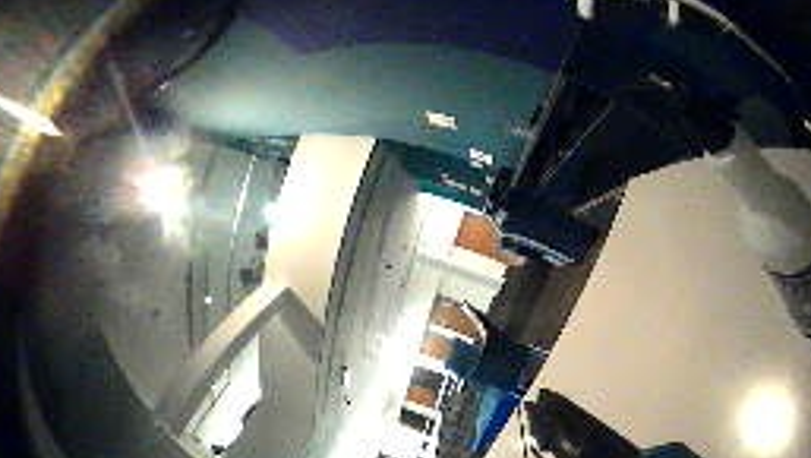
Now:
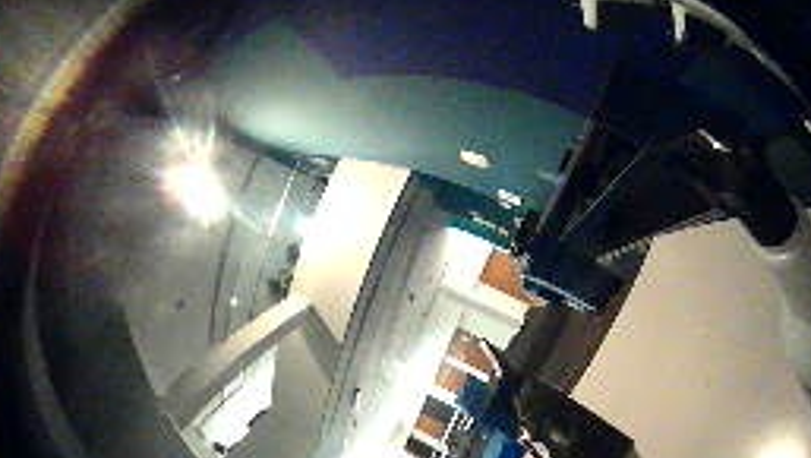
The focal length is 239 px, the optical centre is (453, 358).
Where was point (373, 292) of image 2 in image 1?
[349, 267]
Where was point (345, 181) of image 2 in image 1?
[307, 159]
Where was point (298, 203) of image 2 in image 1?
[262, 188]
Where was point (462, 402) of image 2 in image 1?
[450, 367]
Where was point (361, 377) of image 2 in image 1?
[347, 355]
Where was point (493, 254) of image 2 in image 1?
[466, 216]
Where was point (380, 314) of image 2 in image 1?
[358, 289]
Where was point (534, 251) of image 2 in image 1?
[510, 207]
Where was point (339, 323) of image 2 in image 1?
[318, 304]
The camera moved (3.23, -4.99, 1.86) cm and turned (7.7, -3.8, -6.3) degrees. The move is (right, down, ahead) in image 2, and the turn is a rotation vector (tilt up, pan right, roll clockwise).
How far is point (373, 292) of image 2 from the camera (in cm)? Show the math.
In image 1: (349, 267)
Lens distortion: too large to triangulate
Depth by eye ≈ 386.4 cm
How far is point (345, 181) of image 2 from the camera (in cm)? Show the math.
In image 1: (307, 159)
Lens distortion: too large to triangulate
Depth by eye ≈ 334.1 cm
